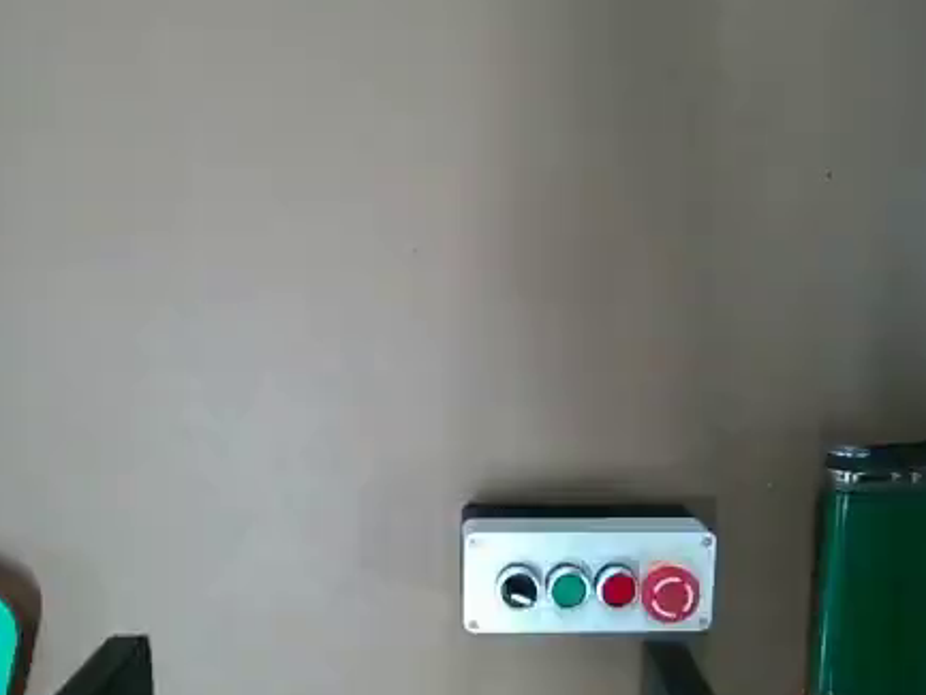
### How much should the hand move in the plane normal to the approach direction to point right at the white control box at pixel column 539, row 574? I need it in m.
right by 0.064 meters, down by 0.127 meters

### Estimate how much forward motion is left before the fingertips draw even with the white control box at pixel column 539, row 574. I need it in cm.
39.0 centimeters

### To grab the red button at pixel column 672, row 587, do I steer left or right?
right

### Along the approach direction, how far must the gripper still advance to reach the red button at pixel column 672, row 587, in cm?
37.9 centimeters

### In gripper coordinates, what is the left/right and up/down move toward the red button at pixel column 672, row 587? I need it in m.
right by 0.151 meters, down by 0.132 meters

